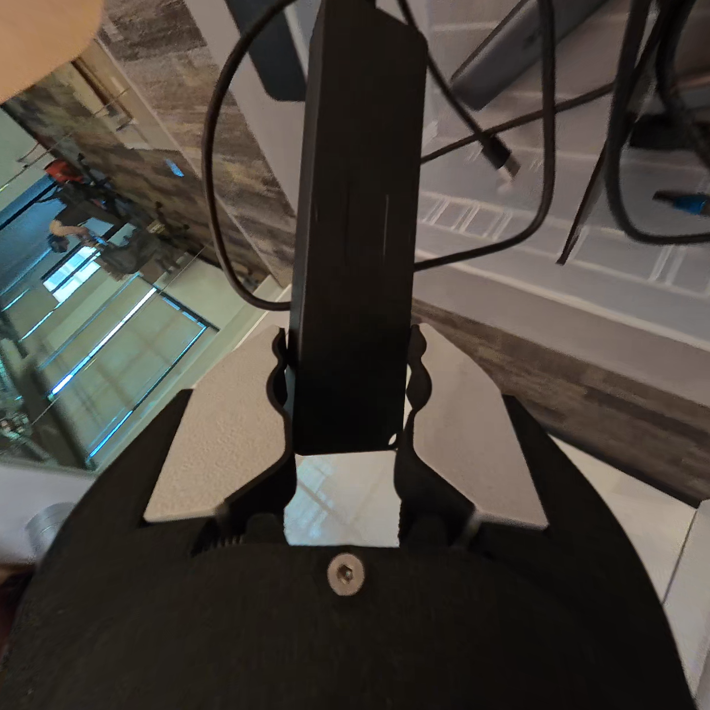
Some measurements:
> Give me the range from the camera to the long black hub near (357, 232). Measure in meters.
0.119 m.
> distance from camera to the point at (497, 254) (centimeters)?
Somewhere near 21.0 cm.
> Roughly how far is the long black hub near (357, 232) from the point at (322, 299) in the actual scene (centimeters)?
Roughly 2.9 cm in a straight line.
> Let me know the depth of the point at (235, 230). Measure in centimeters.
295.7 cm, roughly.
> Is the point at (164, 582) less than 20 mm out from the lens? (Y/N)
N.
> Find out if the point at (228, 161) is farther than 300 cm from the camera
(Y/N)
N.
